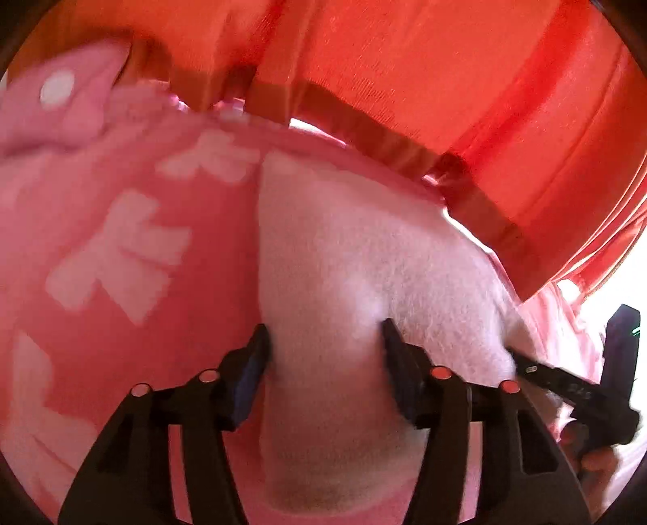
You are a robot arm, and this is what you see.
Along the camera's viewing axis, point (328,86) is 26.2 centimeters out.
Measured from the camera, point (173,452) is 7.9 centimeters away.
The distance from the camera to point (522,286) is 33.0 centimeters.
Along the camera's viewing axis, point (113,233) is 13.5 centimeters out.
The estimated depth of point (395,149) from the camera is 33.7 centimeters.
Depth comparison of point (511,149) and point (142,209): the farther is point (511,149).
